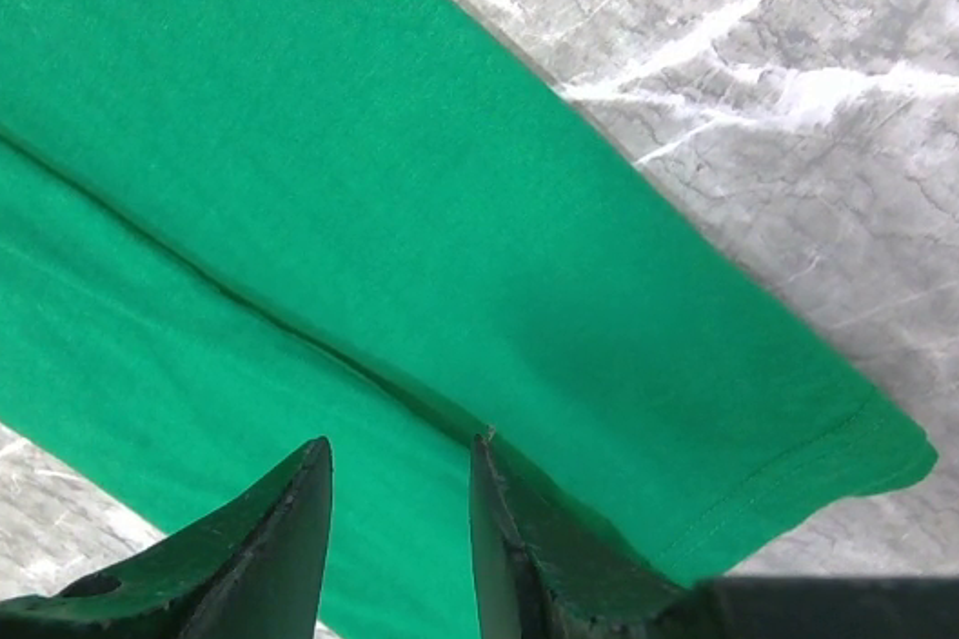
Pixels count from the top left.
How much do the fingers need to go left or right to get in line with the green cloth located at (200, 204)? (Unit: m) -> 0.059 m left
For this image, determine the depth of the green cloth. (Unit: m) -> 0.203 m
